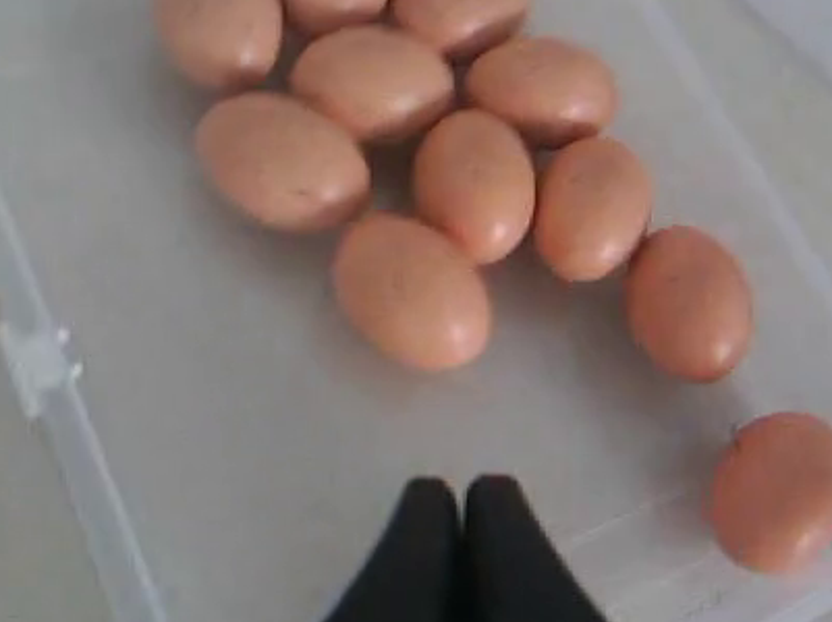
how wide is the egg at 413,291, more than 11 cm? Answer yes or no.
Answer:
no
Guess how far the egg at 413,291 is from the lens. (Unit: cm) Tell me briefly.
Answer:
30.7 cm, roughly.
